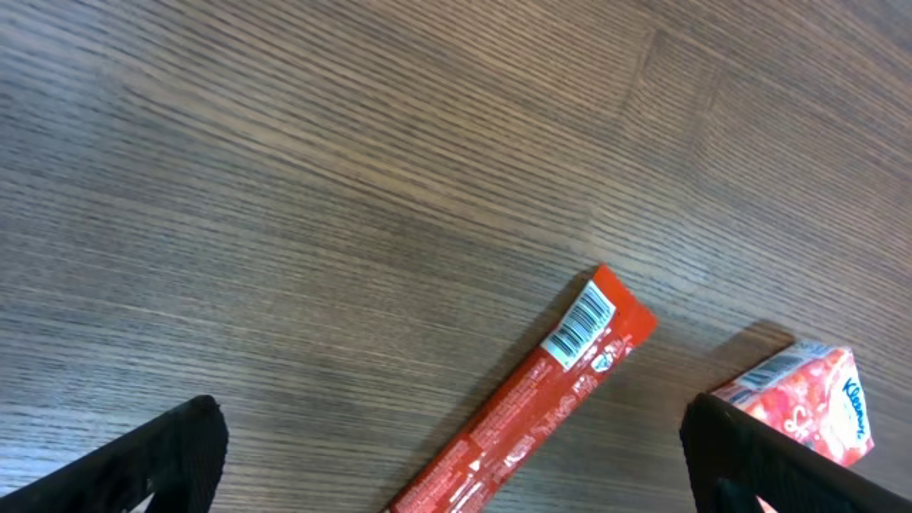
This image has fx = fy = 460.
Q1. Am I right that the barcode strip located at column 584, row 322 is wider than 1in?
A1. No.

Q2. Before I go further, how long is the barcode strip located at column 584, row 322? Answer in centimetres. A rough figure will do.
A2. Approx. 3cm.

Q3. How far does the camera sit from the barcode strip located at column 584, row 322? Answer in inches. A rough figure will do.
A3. Approx. 7in.

